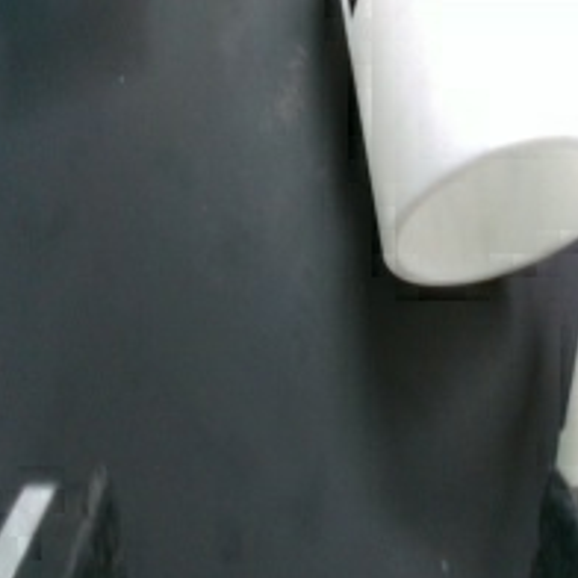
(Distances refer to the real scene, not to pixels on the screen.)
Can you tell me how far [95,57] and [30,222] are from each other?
4.3 cm

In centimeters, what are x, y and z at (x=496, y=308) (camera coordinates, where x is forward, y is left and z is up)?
(14.7, -6.7, -0.3)

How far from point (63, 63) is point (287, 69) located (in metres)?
0.086

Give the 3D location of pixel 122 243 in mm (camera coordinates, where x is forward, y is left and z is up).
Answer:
(161, 57, 9)

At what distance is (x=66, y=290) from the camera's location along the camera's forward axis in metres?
0.158

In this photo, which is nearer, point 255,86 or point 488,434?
point 488,434

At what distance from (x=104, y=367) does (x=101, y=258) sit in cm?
2.2

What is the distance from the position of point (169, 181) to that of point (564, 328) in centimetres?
13.4

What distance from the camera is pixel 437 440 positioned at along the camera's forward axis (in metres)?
0.139

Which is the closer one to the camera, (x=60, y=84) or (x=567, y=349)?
(x=567, y=349)

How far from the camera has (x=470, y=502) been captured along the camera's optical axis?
5.27 inches

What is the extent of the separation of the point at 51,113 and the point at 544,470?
0.590ft

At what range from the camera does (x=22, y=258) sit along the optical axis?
0.530 feet

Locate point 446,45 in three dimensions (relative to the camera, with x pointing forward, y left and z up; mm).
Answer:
(104, -36, 31)

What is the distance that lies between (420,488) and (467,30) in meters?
0.073

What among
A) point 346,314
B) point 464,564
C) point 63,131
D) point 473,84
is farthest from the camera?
point 63,131

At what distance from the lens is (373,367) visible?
0.145 m

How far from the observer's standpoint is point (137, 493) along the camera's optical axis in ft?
0.460

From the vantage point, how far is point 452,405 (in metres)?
0.141

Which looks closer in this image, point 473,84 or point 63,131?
point 473,84

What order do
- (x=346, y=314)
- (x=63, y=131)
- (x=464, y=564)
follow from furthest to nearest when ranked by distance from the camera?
(x=63, y=131) > (x=346, y=314) > (x=464, y=564)

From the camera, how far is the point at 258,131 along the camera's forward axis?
0.169 m

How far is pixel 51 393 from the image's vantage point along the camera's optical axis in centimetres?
14.9
